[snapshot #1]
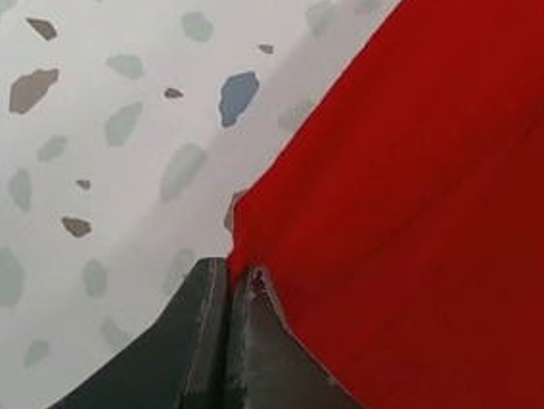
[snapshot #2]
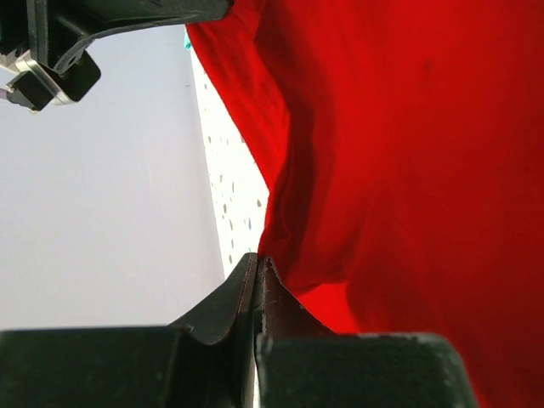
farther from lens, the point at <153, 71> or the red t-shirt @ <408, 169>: The point at <153, 71>
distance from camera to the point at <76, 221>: 46.2cm
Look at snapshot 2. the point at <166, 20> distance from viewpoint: 17.4cm
